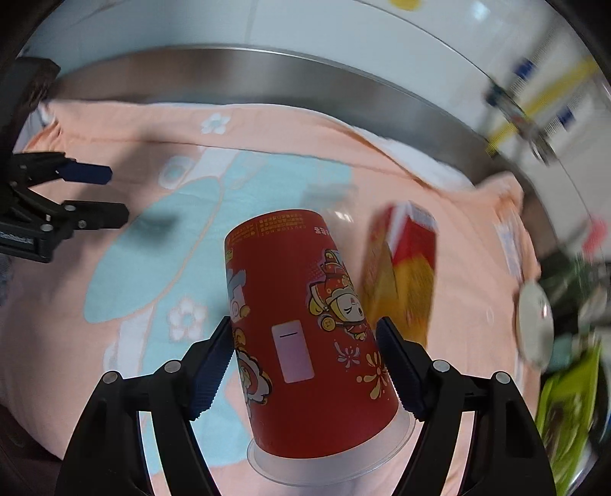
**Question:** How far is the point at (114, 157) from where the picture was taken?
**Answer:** 214 mm.

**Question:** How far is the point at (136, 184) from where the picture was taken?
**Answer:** 211 mm.

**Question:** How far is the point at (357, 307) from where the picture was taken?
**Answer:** 101 mm.

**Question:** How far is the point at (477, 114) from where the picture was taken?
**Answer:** 262 mm.

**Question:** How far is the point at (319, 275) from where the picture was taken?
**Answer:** 100 mm.

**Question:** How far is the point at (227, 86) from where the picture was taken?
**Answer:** 253 mm.

